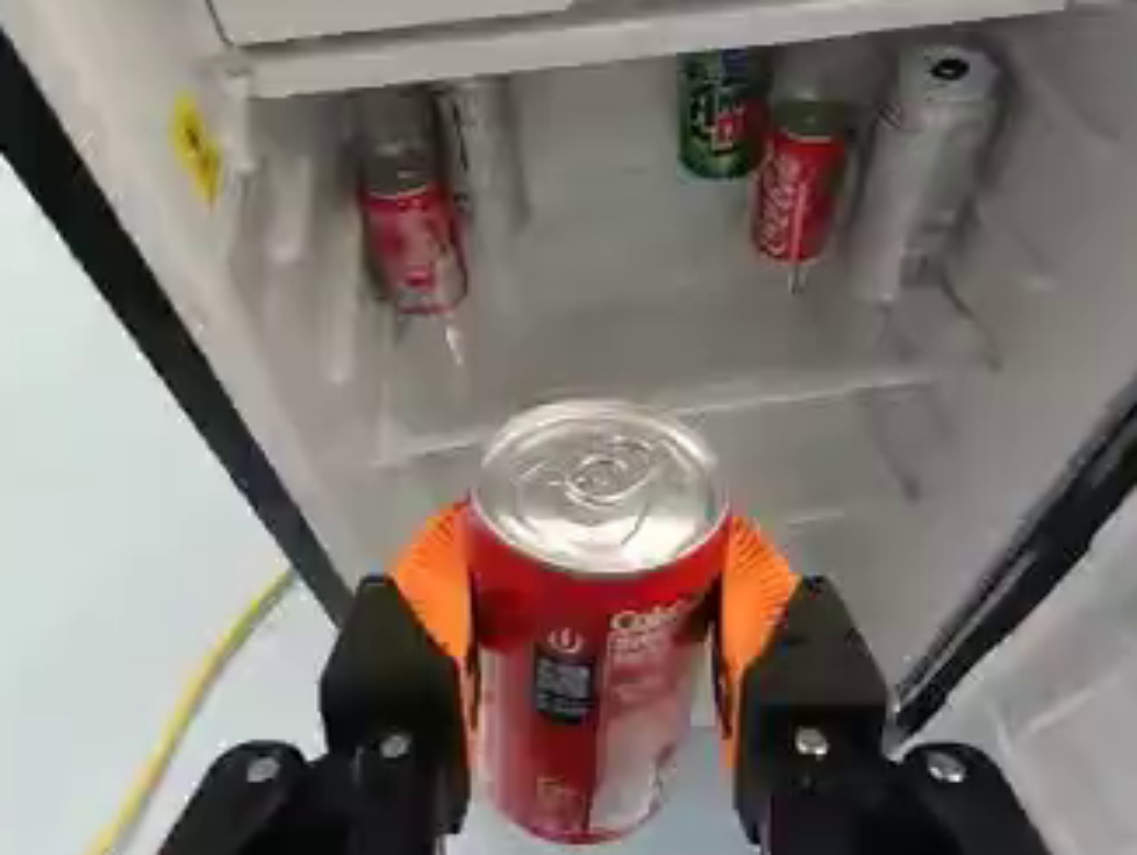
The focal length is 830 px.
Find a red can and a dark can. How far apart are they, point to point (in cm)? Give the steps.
Red can: pixel (601, 514), depth ≈ 13.1 cm
Dark can: pixel (413, 246), depth ≈ 52.3 cm
Gap across the image ≈ 16.8 cm
Depth gap = 52.3 − 13.1 = 39.2 cm
Distance = √(gap across the image² + depth gap²) = √(16.8² + 39.2²) = 42.6 cm
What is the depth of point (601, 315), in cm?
68.5
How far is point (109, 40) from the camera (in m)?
0.234
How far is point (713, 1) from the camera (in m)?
0.332
